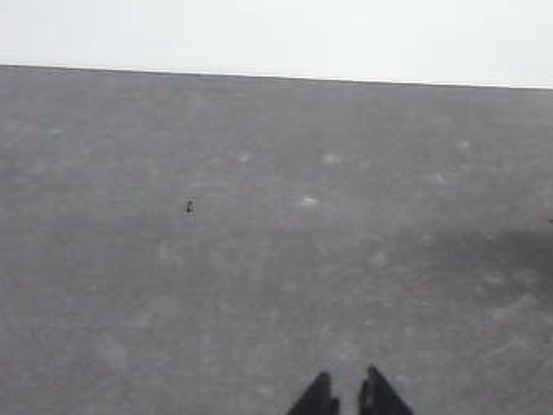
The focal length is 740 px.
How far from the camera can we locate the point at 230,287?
40.1 cm

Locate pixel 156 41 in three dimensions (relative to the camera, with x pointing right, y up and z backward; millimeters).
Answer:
(-114, 160, -731)

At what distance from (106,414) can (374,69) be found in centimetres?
50.1

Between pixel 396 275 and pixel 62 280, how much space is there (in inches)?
7.09

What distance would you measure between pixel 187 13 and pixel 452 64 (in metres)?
0.261

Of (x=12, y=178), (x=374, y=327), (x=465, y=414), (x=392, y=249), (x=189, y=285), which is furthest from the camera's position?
(x=12, y=178)

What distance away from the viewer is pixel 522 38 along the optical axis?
2.322 feet

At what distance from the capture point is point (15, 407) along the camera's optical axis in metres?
0.319

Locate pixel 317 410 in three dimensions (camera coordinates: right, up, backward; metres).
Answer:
(0.006, -0.031, -0.111)

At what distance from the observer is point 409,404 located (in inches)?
12.51

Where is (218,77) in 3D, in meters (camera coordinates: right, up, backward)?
(-0.056, 0.127, -0.734)

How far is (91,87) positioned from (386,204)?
33.4 cm

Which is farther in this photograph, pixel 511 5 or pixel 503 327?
pixel 511 5

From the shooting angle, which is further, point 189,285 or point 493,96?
point 493,96

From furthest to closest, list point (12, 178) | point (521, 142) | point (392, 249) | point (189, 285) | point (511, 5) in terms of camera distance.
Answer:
point (511, 5) → point (521, 142) → point (12, 178) → point (392, 249) → point (189, 285)

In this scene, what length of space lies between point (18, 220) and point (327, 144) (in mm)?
236

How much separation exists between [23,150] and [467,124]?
35.7 centimetres

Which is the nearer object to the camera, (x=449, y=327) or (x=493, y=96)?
(x=449, y=327)

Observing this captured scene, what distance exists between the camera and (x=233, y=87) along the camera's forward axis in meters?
0.709

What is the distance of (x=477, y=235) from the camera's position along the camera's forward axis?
45.6 centimetres

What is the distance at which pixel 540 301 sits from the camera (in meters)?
0.389

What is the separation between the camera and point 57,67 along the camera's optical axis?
748 millimetres

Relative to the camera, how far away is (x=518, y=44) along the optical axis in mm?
711
